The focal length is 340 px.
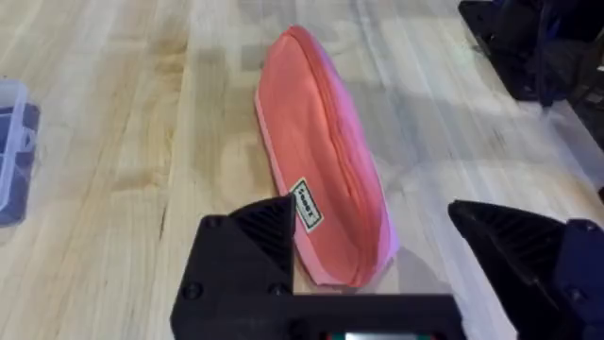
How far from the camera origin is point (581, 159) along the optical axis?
1.170ft

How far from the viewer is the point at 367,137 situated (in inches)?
13.78

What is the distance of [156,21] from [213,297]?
404 millimetres

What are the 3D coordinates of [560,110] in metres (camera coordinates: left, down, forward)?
(-0.298, -0.073, 0.393)

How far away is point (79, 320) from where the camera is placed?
242 mm

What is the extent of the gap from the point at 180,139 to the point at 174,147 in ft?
0.04

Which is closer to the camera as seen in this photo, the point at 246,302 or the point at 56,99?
the point at 246,302

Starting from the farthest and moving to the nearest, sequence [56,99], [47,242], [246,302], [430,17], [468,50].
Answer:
[430,17] → [468,50] → [56,99] → [47,242] → [246,302]

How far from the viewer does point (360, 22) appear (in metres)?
0.45

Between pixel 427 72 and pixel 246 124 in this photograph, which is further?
pixel 427 72

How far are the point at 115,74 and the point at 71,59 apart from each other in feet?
0.18

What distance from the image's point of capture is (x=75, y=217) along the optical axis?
28.1cm

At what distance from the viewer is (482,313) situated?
0.27 meters

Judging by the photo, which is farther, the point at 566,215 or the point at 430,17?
the point at 430,17

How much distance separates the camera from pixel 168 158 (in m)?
0.32

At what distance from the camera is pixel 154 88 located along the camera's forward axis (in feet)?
1.19

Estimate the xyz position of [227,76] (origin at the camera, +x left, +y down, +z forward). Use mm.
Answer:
(79, -106, 379)

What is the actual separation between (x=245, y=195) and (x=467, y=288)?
0.647ft

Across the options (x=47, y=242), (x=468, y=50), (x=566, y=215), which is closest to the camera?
(x=47, y=242)

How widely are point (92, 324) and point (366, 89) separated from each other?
33.2cm

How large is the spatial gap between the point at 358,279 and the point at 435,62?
0.30 meters

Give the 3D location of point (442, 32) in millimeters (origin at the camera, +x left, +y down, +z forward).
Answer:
(-188, -186, 454)

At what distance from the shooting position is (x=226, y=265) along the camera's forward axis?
135 mm
